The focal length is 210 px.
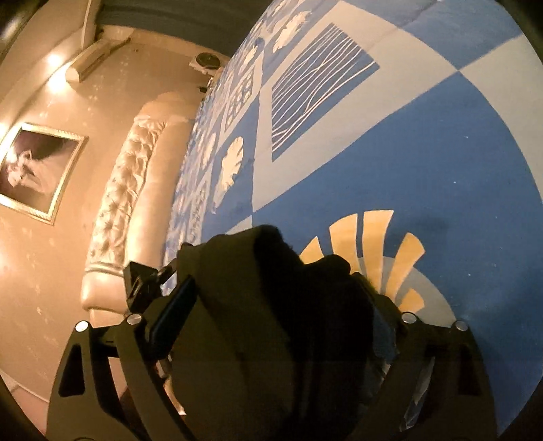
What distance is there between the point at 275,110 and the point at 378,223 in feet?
0.640

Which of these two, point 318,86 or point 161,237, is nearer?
point 318,86

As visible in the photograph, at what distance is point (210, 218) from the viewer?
0.367m

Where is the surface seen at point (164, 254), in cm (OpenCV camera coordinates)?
(-65.4, 21.2, 114.6)

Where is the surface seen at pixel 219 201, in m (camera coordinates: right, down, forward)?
(-0.086, -0.031, 0.338)

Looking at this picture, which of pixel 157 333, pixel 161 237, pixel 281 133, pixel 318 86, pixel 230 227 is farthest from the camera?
pixel 161 237

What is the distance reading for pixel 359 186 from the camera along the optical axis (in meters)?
0.105

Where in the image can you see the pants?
(258, 312)

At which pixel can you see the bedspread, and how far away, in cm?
(424, 153), 7.2 cm

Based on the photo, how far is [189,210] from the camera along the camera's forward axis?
644 mm

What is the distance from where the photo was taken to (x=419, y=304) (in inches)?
2.49

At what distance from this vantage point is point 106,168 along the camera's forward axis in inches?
51.88

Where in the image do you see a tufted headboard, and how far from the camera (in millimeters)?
[126, 210], 1143 millimeters

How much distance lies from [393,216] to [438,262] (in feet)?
0.101

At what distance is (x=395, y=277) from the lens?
0.250 feet

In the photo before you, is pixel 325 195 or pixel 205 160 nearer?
pixel 325 195

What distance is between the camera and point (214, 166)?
449 mm

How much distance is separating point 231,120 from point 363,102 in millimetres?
377

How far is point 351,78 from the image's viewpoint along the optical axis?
121 mm

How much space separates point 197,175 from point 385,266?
677 millimetres
